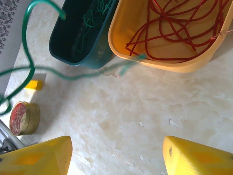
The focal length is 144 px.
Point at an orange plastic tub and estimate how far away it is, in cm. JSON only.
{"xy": [127, 22], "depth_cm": 25.7}
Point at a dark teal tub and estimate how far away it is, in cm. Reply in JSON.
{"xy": [95, 54], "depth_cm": 26.3}
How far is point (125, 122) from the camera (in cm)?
26.3
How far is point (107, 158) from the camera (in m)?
0.271
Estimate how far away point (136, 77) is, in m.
0.270
